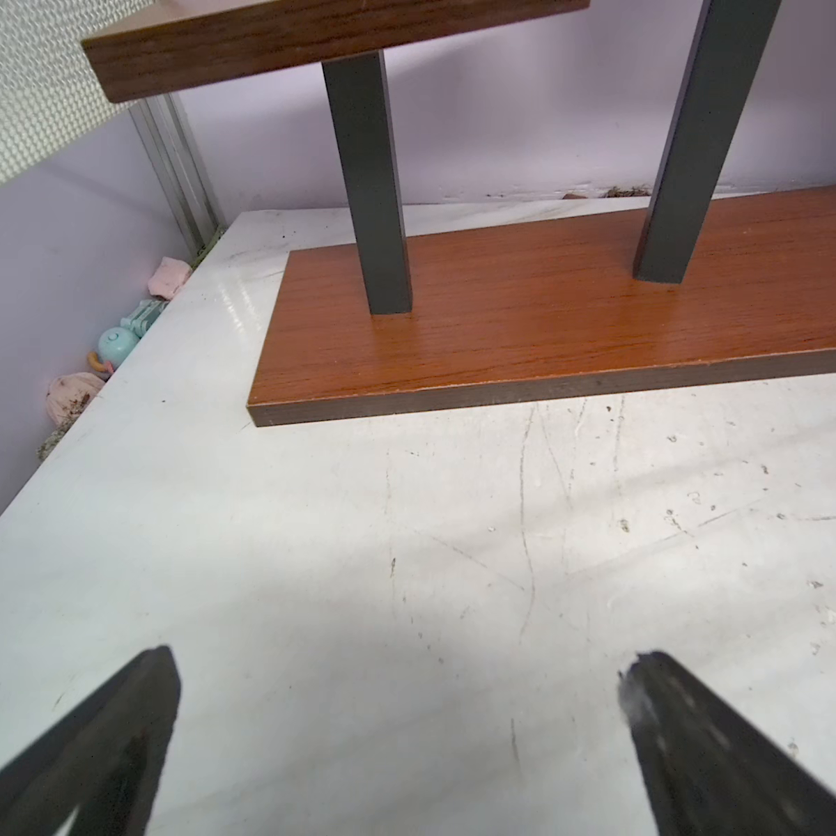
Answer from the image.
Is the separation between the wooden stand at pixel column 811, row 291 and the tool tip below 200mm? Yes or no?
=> No.
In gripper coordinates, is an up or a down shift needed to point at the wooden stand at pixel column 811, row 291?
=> Up.
